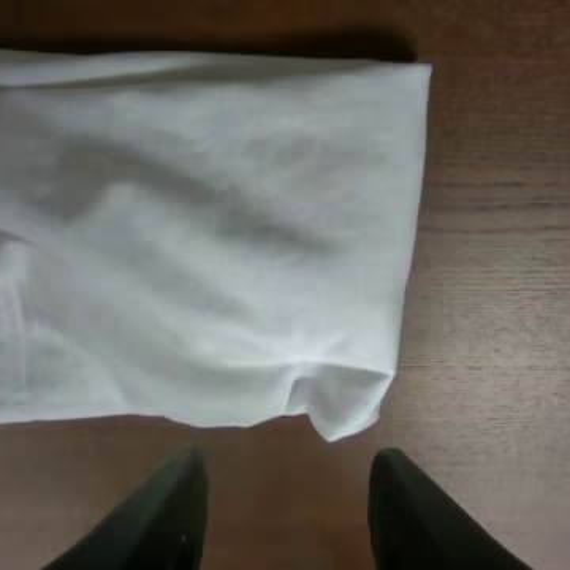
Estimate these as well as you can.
The left/right gap between the gripper fingers and the white cloth @ (144,206) measures 6 centimetres left.
Counting only the direction the gripper points, the white cloth @ (144,206) is ahead of the jaw tips by 12 centimetres.
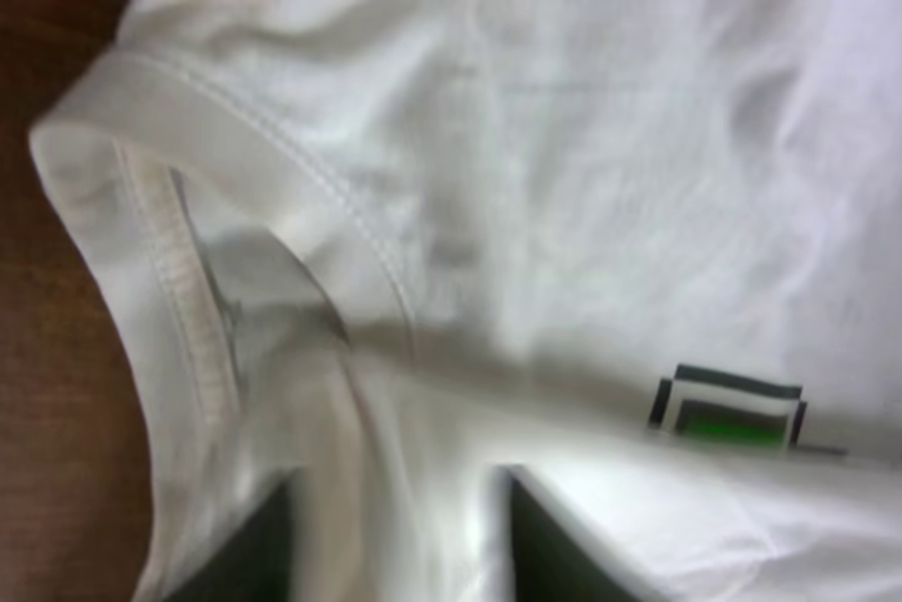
Counting only the direction the gripper points, the white T-shirt @ (490,234) is ahead of the jaw tips by 7 centimetres.
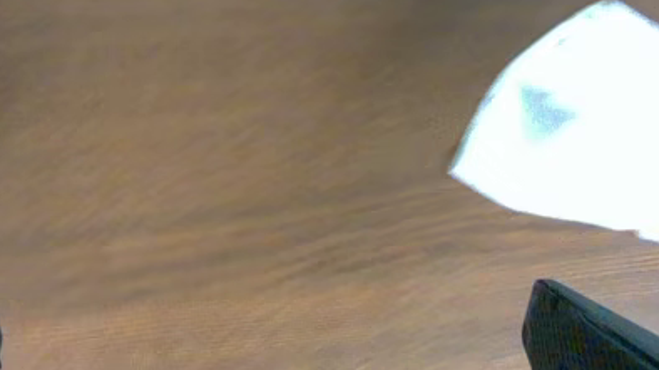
Counting only the direction the gripper points, the white cloth @ (634,133) is ahead of the jaw tips by 22 centimetres.
